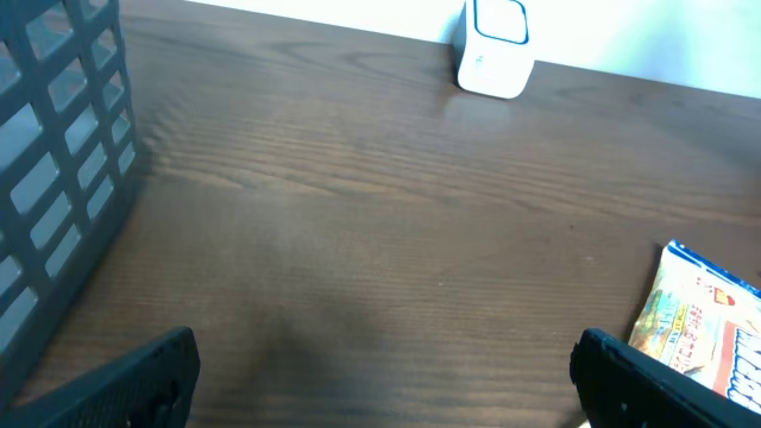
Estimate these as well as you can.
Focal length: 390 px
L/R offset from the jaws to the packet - 0.214 meters right
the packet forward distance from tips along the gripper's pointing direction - 0.129 meters
